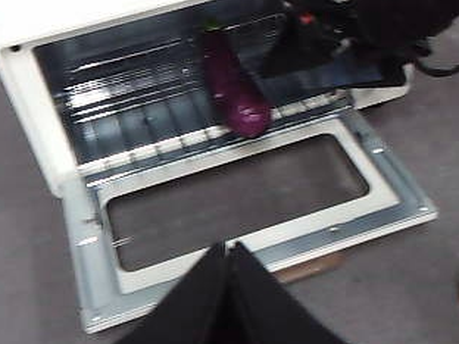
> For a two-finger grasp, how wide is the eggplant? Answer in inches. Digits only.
1.5
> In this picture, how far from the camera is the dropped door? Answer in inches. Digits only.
24.4
